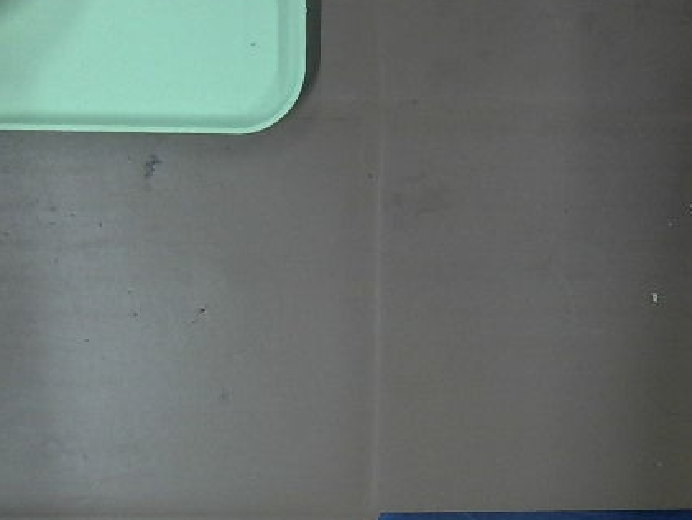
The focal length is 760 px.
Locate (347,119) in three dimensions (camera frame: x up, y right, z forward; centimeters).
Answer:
(7.4, 0.1, 40.3)

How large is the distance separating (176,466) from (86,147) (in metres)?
0.186

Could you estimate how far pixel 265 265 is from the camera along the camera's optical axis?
41.6cm

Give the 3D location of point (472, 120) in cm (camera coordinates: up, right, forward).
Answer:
(7.3, 6.7, 40.5)

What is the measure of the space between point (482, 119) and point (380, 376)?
15.2 cm

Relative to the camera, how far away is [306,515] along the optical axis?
1.458 feet

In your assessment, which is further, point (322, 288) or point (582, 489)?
point (582, 489)

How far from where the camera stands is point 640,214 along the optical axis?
16.40 inches

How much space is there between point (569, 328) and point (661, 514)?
13.3 centimetres

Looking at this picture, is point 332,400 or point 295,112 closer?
point 295,112

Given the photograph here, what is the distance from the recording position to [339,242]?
1.361 feet

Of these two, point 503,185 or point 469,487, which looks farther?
point 469,487

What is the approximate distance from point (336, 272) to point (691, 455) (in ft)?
0.779

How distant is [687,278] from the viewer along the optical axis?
16.69 inches

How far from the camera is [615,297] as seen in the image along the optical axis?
425mm

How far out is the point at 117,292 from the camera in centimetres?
41.7

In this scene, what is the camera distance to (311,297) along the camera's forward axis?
1.379ft

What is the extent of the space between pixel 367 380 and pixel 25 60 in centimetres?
24.8

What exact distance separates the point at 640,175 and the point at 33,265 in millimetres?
332

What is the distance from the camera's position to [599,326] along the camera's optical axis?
42.8 centimetres

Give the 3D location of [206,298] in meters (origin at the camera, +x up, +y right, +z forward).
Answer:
(-0.021, -0.077, 0.419)
